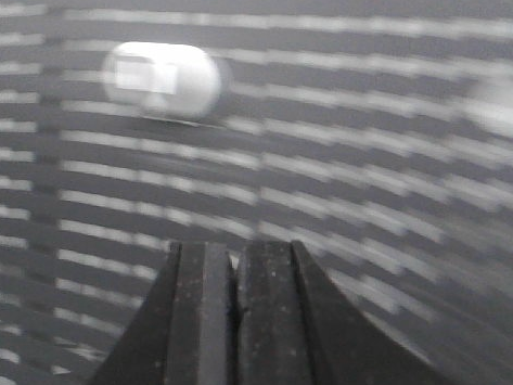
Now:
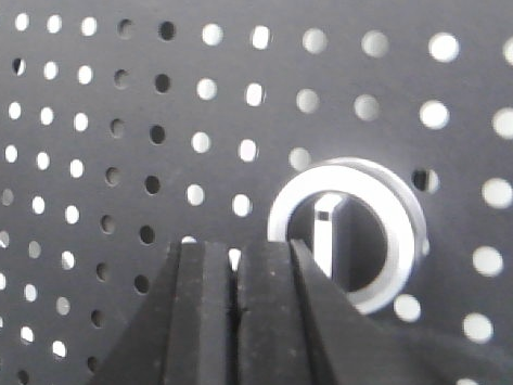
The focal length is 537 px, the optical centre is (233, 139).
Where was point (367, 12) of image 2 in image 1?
out of view
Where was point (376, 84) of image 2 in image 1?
[222, 8]
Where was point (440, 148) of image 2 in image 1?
[254, 42]
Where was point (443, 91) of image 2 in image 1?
[255, 11]
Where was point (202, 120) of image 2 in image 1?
[125, 34]
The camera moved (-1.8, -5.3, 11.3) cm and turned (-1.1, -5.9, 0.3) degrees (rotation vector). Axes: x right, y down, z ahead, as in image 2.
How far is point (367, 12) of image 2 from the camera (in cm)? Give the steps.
In image 1: out of view, so can't triangulate
Depth by eye: about 14.6 cm
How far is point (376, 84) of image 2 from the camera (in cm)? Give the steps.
In image 1: (222, 8)
Lens distortion: small
With the camera's turn undone = (222, 8) rotated by (1.1, 5.9, -0.3) degrees = (277, -4)
Disparity in x = 277 - 376 = -99 px
Pixels from centre = 277 - 233 = 44 px
Depth = (focal length * move right - pixels from centre * move ahead) / disparity = (537 * (-1.8) - 44 * 11.3) / (-99) = (-966.6 - 497.2) / (-99) = -1463.8 / (-99) = 14.8 cm
